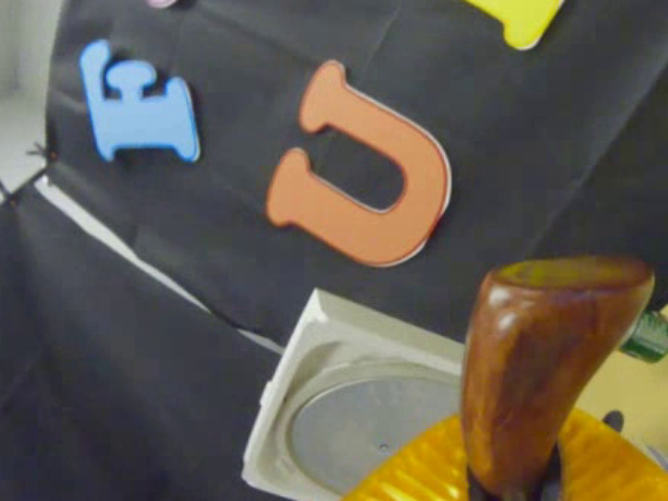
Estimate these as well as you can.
Please tell me the depth of the point at column 221, row 120 as seen from the camera.
A. 42.0 cm
B. 82.0 cm
C. 312.0 cm
D. 159.9 cm
B
From the camera, how far is the wooden spoon seen at column 536, row 376?
A. 7.9 cm
B. 3.5 cm
C. 5.3 cm
A
I'd like the distance from the camera to the point at column 94, row 140.
A. 102.3 cm
B. 213.7 cm
A
What's the camera depth reading for the point at column 362, row 407?
A. 17.5 cm
B. 4.4 cm
C. 34.8 cm
D. 8.8 cm
C
